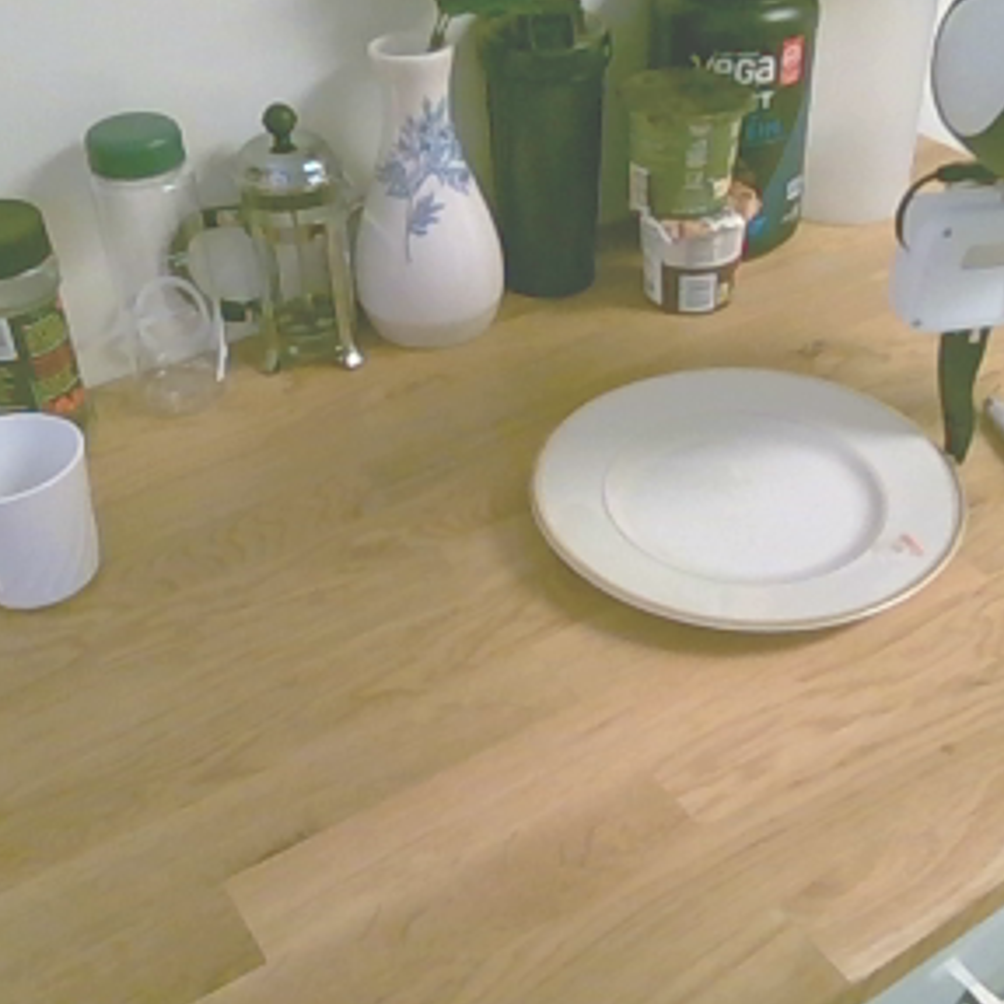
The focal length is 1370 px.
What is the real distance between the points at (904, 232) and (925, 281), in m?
0.03
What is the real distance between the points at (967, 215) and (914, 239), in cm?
3.1
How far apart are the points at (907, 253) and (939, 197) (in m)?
0.04
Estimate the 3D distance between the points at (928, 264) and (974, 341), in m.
0.07
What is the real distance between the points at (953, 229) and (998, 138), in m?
0.14
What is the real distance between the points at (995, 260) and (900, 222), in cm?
6.1
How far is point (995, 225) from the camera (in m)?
0.77
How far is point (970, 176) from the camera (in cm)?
76.7
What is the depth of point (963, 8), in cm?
63.2
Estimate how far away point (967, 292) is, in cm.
79.1
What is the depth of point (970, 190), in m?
0.77
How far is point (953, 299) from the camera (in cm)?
79.2
